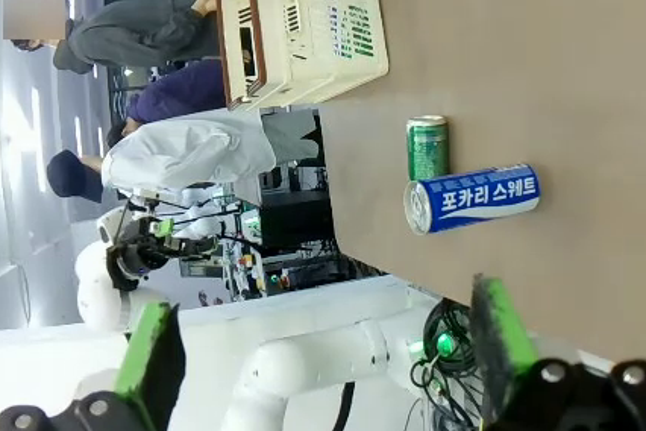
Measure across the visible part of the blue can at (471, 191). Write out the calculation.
True span ~ 4.8 cm
Edge pixels: (468, 173), (477, 222)
Span in the image = sqrt((477 - 468)**2 + (222 - 173)**2) = 50 px
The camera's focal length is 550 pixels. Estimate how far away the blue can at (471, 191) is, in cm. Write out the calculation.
Depth = focal length * true span / span in the image = 550 * 4.8 / 50 = 52.8 cm
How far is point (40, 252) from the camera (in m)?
4.082
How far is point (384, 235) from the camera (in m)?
0.929
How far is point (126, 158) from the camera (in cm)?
184.1
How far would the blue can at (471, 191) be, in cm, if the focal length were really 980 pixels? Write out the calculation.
Depth = focal length * true span / span in the image = 980 * 4.8 / 50 = 94.1 cm
